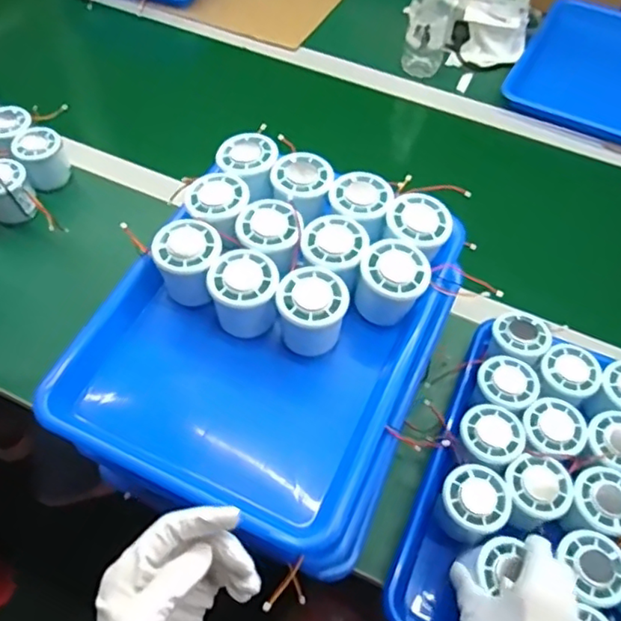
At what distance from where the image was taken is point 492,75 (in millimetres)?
944

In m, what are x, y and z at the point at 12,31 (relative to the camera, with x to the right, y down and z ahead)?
(-0.578, -0.541, 1.168)

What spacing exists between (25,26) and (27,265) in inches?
27.06

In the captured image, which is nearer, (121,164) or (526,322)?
(526,322)

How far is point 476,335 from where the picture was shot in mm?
642

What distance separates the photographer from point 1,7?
1158mm

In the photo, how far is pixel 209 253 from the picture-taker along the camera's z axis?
503 millimetres

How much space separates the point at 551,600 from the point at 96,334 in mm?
394

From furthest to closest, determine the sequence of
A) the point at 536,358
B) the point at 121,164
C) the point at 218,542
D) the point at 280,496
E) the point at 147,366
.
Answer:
the point at 121,164 → the point at 536,358 → the point at 147,366 → the point at 280,496 → the point at 218,542

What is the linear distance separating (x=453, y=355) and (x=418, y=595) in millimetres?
250

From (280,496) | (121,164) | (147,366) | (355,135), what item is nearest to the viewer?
(280,496)

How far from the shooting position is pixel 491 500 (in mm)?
513

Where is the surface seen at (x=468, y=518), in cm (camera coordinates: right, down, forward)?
(13.3, 17.5, 50.7)

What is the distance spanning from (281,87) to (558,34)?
48.1cm

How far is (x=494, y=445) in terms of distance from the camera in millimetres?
537

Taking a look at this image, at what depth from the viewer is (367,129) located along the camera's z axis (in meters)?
1.103

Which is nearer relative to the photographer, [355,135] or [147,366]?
[147,366]

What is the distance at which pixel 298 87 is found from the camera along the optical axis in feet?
3.653

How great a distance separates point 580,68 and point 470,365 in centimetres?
59.8

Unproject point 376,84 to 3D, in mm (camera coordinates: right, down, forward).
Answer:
(103, -352, 940)

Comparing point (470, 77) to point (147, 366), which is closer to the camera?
point (147, 366)

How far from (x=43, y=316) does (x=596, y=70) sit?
2.897ft

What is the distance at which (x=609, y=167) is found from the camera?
2.875ft
